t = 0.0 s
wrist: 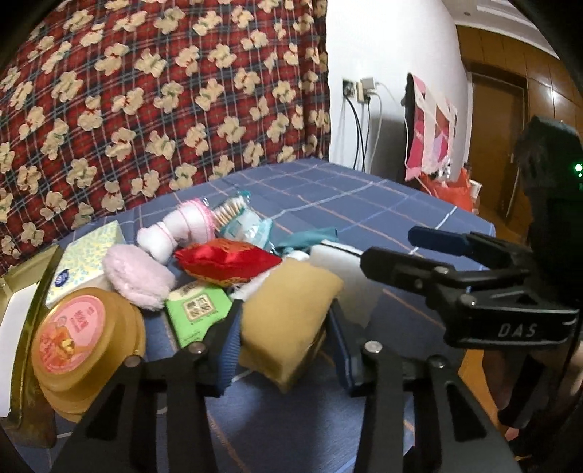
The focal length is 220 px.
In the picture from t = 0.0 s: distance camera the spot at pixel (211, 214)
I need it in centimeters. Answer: 25.6 centimeters
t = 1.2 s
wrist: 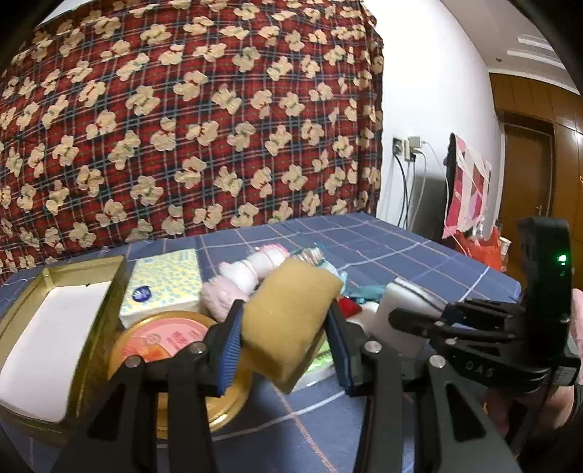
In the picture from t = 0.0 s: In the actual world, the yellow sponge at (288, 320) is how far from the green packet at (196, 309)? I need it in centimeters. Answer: 8.3 centimeters
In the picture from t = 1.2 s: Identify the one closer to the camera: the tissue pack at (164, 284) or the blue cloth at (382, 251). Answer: the tissue pack
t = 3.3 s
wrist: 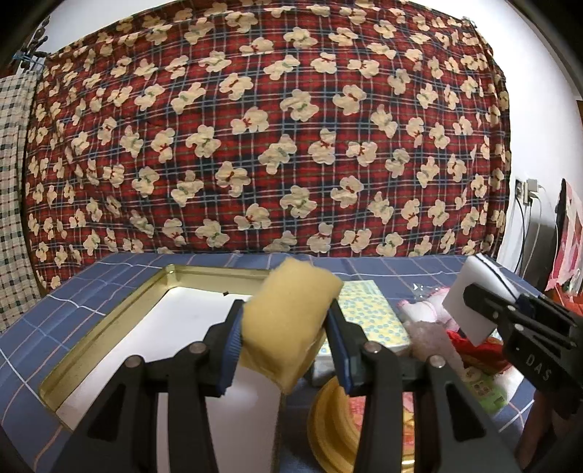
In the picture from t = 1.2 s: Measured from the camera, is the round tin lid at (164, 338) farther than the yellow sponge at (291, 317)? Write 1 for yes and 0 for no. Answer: 1
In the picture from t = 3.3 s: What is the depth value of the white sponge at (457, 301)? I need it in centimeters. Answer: 13.9 centimeters
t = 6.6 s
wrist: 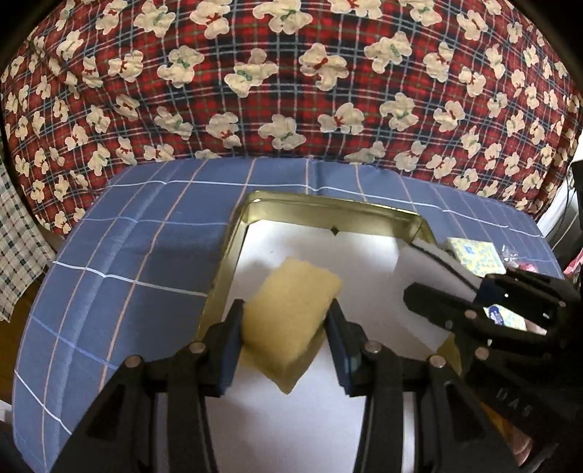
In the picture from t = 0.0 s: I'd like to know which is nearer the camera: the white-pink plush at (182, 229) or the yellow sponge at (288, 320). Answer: the yellow sponge
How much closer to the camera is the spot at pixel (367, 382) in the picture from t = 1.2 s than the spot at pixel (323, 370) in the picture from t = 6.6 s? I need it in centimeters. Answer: 8.6 centimeters
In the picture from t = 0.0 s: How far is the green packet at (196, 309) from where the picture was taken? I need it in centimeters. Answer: 15.1 centimeters
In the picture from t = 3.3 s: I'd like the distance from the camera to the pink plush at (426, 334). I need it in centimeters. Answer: 15.6 centimeters
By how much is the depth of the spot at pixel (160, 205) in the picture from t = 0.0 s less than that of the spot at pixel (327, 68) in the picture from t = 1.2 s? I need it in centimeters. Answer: 8.9 centimeters
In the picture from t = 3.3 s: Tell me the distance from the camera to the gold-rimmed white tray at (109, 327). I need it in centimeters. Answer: 17.8 centimeters
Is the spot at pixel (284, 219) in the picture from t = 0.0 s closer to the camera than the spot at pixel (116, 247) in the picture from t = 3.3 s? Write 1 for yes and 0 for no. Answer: 1
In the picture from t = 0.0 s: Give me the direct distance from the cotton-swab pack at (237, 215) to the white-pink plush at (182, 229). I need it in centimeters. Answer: 6.7 centimeters
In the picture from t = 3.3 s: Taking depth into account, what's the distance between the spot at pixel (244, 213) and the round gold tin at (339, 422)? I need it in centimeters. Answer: 42.0 centimeters
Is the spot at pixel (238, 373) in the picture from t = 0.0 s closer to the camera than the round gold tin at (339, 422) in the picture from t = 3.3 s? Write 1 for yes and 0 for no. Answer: 0
